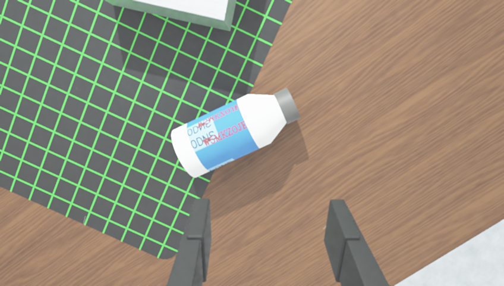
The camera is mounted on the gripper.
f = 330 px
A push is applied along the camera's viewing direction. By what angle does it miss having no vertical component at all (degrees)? 81
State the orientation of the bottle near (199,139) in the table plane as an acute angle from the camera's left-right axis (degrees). 25
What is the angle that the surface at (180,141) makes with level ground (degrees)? 31
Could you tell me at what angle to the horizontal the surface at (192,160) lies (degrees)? 16
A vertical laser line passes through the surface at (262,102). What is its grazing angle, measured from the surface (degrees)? 43
